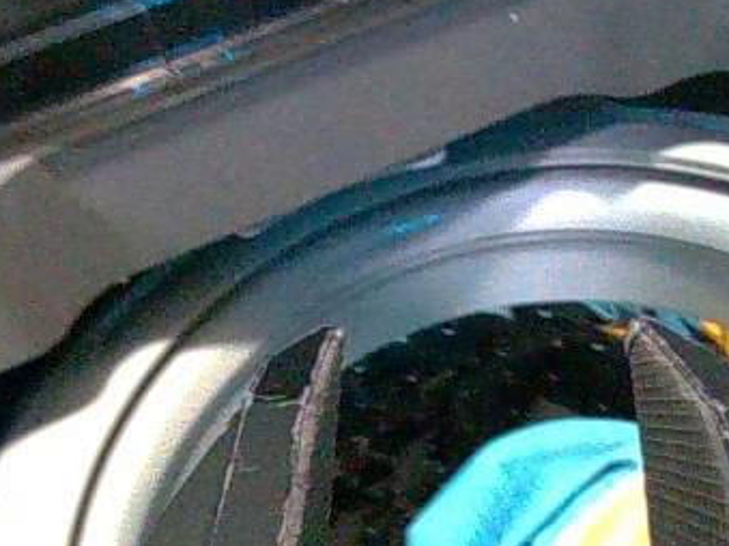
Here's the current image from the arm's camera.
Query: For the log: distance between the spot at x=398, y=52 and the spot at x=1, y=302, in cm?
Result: 17.6 cm.
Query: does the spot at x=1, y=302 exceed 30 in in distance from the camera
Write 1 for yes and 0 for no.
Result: 0
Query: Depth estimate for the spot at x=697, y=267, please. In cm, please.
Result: 44.4 cm.
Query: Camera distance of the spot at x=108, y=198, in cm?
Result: 32.2 cm.
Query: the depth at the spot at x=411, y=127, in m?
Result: 0.365 m.
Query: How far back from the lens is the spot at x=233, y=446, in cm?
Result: 8.5 cm.
